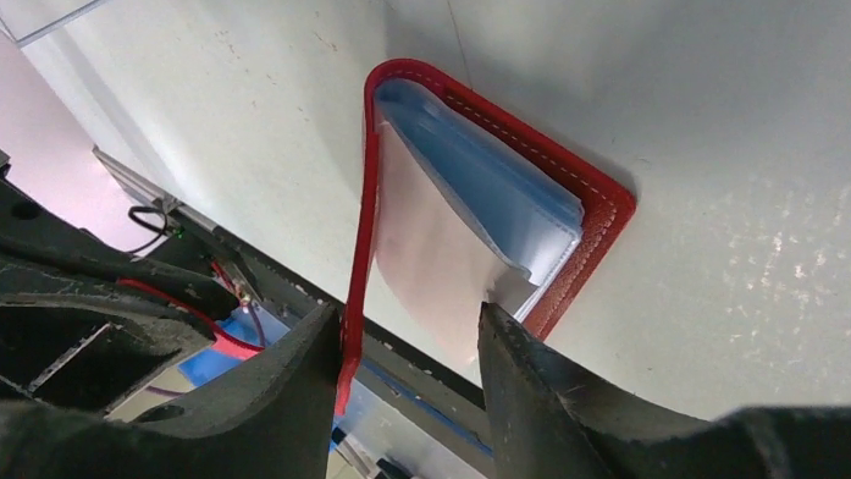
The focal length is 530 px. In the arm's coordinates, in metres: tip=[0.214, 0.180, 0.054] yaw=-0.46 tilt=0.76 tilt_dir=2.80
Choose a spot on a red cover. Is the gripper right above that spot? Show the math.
Red cover: at (609, 203)
Where the gripper would land: (457, 265)
Error right in the picture ≈ 0.028 m
Error up in the picture ≈ 0.035 m
Picture right, in the arm's axes = (cos(yaw), sin(yaw)) = (cos(-0.46), sin(-0.46)) = (0.896, -0.444)
Picture up, in the arm's axes = (-sin(yaw), cos(yaw)) = (0.444, 0.896)
Move = error right × picture right + error up × picture up = 0.028 × (0.896, -0.444) + 0.035 × (0.444, 0.896) = (0.041, 0.019) m
Goal = tip + move = (0.214, 0.180) + (0.041, 0.019) = (0.255, 0.199) m
Length of the move = √(0.041² + 0.019²) = 0.045 m
Lined up (within 0.02 m)? 0.045 ≥ 0.02, so no
